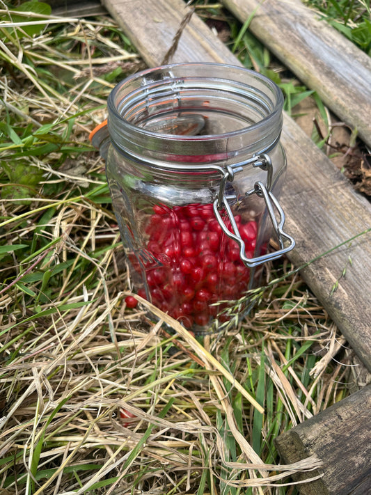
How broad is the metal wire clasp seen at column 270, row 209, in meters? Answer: 0.031
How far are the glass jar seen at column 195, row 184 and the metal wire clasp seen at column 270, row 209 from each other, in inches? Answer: 1.6
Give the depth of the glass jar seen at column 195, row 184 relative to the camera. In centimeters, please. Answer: 35.0
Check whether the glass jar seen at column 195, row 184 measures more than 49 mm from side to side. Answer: yes
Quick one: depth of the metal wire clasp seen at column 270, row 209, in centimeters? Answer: 33.4
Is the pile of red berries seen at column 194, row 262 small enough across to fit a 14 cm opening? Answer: yes
